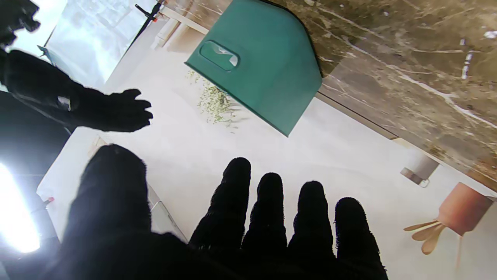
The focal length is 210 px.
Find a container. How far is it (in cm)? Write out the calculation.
Pixel: (260, 66)
Edges: (236, 100), (296, 16)
Size in the image = √((296 - 236)² + (100 - 16)²) = 103 px
Real size ≈ 14.5 cm
Depth = focal length × real size / size in the image = 210 × 14.5 / 103 = 29.6 cm
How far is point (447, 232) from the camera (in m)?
0.461
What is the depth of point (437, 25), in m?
0.172
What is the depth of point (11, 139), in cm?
216.7
